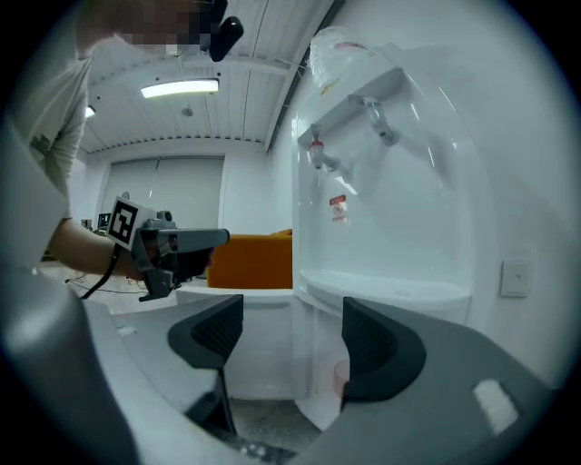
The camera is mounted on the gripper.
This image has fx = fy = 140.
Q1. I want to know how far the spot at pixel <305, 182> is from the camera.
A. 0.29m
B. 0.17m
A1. A

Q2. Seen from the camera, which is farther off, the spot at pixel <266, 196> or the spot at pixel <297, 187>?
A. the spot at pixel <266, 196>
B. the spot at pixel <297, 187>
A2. A

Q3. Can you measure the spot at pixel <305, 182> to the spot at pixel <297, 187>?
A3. 0.02m.

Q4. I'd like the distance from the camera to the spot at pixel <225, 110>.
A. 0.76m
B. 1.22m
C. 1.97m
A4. C

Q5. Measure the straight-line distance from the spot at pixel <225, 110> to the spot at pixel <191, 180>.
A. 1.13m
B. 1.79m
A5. B

